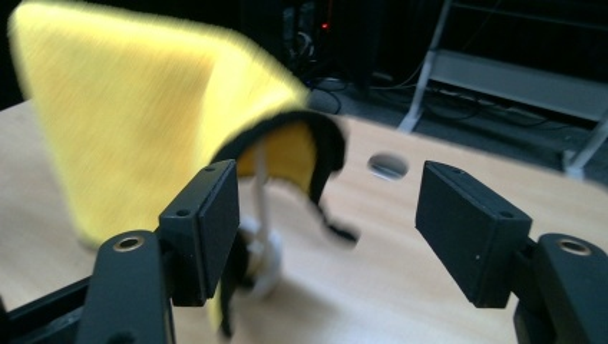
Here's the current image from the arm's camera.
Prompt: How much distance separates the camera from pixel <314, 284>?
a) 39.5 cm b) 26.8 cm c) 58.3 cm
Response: b

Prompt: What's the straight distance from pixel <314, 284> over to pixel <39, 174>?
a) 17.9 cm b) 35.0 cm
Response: b

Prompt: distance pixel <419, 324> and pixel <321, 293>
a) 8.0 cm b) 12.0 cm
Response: a

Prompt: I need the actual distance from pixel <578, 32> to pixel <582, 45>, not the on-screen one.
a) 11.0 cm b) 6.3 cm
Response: b

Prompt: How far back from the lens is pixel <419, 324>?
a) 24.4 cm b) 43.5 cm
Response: a

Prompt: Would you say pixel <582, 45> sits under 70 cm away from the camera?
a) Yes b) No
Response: b

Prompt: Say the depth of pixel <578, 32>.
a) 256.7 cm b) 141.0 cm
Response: b

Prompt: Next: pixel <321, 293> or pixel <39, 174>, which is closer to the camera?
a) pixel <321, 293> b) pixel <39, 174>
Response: a

